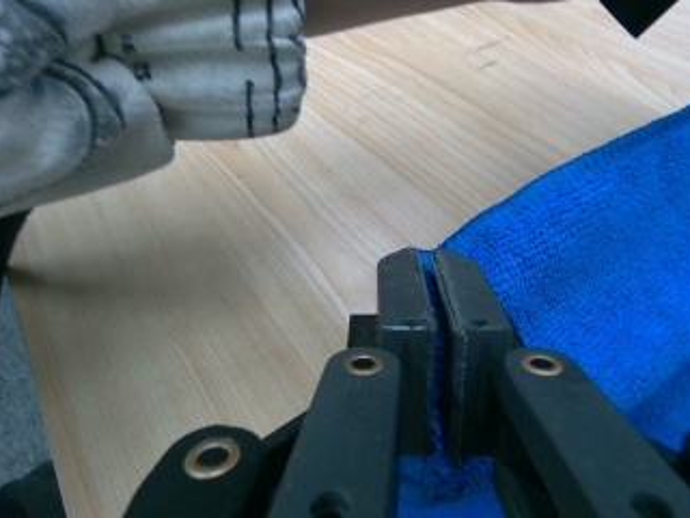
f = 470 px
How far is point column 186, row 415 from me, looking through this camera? roughly 17.2 cm
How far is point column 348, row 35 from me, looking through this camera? roughly 34.3 cm
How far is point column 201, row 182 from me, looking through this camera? roughly 25.4 cm
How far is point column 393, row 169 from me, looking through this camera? roughly 24.3 cm
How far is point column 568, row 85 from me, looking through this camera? roughly 27.4 cm
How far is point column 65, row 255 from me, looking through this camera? roughly 23.1 cm
